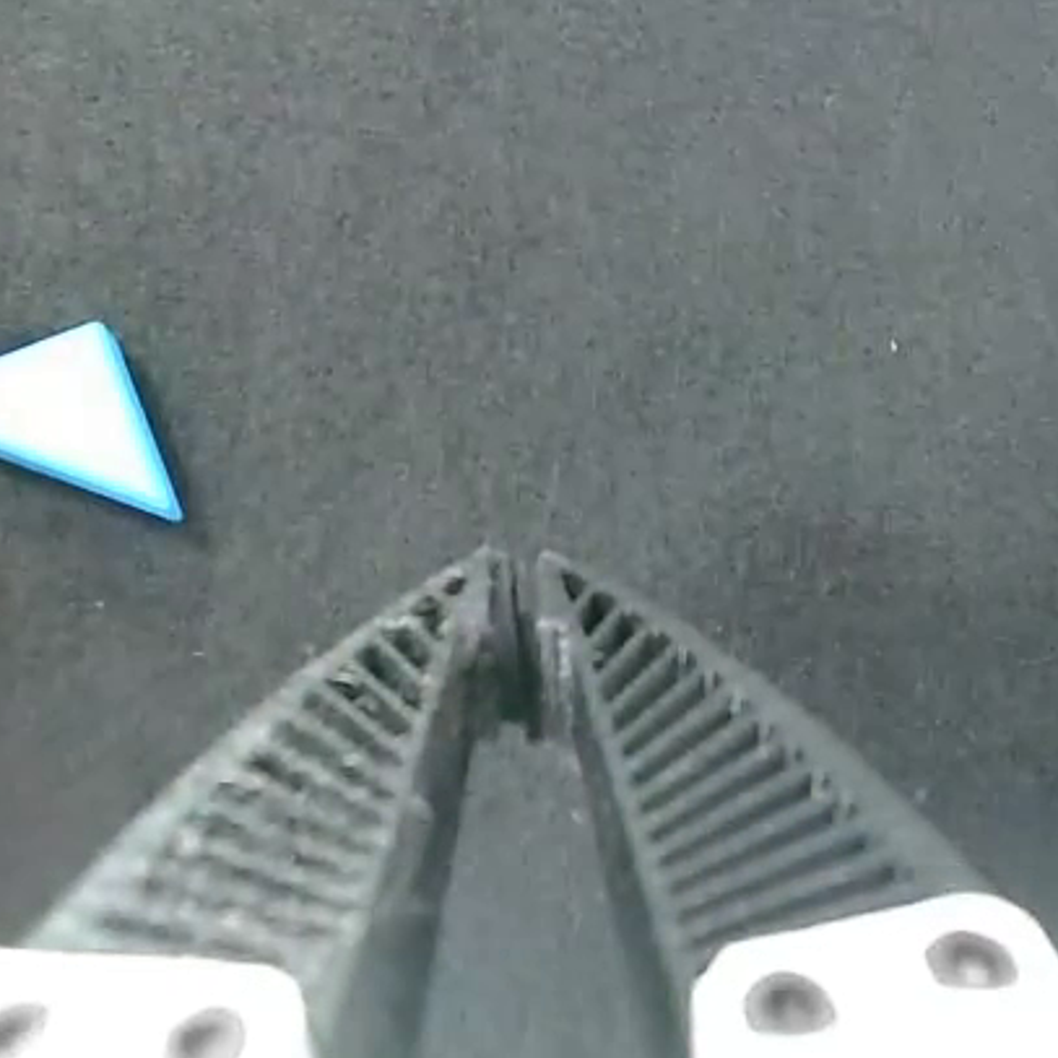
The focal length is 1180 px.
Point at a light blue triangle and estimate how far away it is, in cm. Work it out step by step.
Location: (42, 419)
Endpoints: (29, 469), (81, 325)
Apparent size = √((81 - 29)² + (469 - 325)²) = 153 px
Actual size ≈ 2.4 cm
Distance from the camera = focal length × actual size / apparent size = 1180 × 2.4 / 153 = 18.5 cm
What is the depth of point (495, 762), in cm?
17.5
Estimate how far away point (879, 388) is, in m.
0.199
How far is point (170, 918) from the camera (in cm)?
8.3
